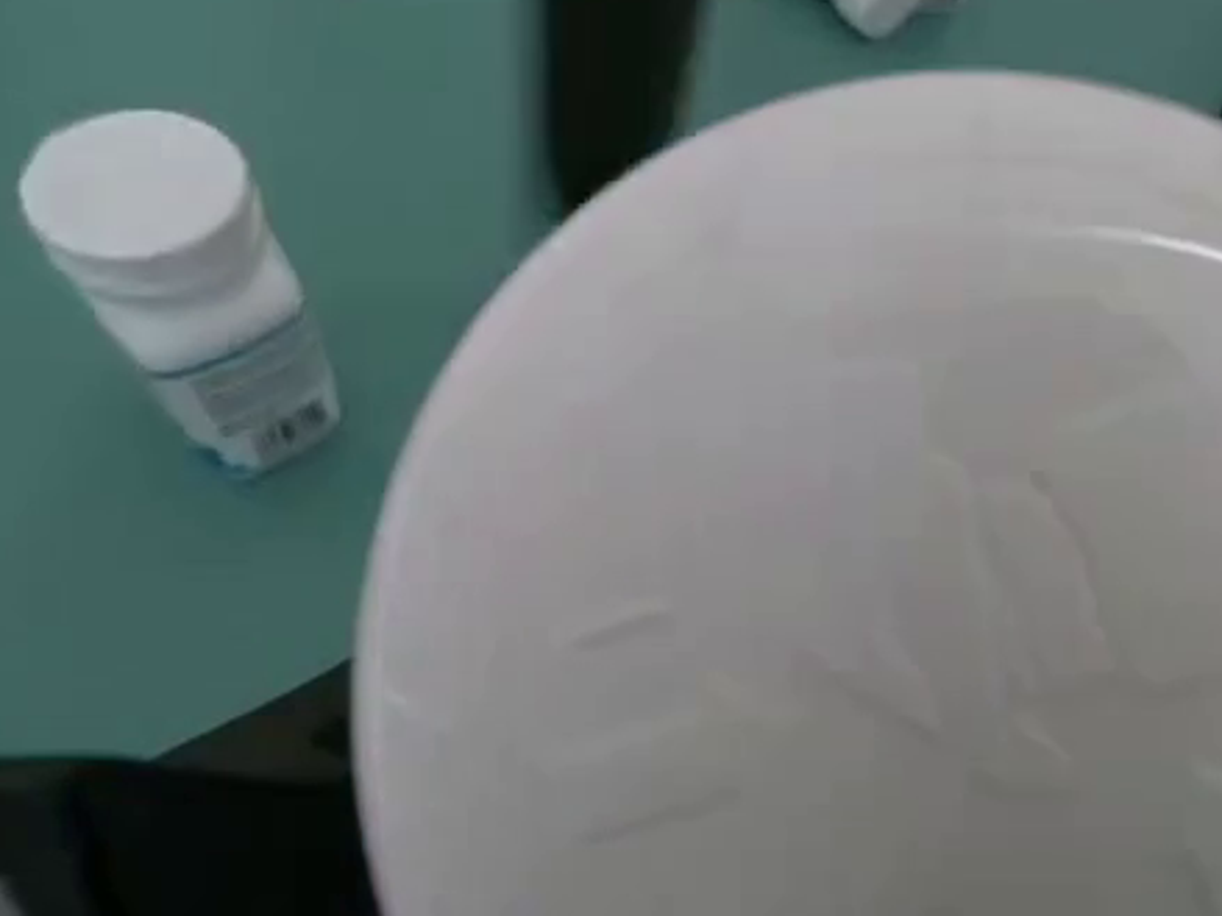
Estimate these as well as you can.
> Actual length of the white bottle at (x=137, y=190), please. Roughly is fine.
9 cm.
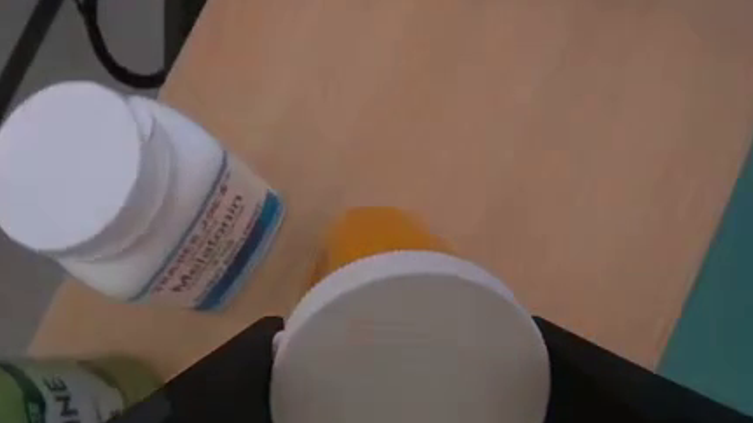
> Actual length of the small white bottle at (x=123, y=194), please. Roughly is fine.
8 cm.
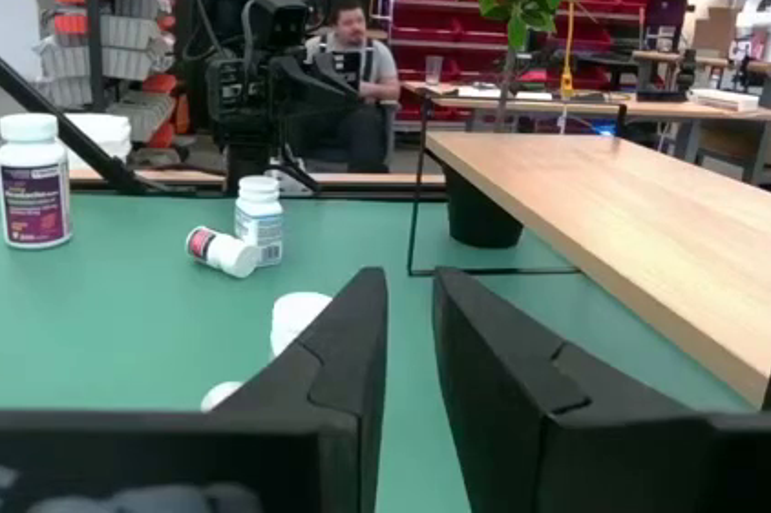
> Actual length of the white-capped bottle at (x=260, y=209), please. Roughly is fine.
9 cm.
